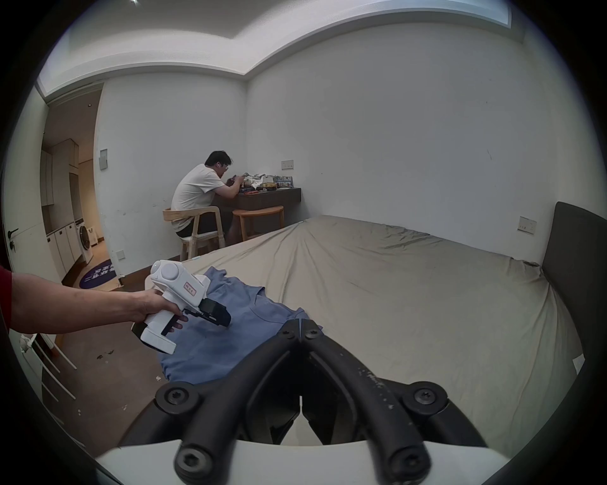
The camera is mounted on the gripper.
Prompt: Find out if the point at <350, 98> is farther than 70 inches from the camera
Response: no

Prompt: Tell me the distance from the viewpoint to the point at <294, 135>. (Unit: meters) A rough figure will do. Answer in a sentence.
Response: From where the picture was taken, the point at <294, 135> is about 1.60 meters away.

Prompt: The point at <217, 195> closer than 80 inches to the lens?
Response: yes

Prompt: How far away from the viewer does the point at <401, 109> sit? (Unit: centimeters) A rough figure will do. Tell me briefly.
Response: The point at <401, 109> is at a depth of 93 centimeters.

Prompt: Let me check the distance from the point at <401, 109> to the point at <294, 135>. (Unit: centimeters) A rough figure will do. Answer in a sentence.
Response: The direct distance between the point at <401, 109> and the point at <294, 135> works out to 104 centimeters.

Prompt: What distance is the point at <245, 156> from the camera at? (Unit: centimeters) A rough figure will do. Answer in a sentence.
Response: From the lens, the point at <245, 156> is about 212 centimeters away.

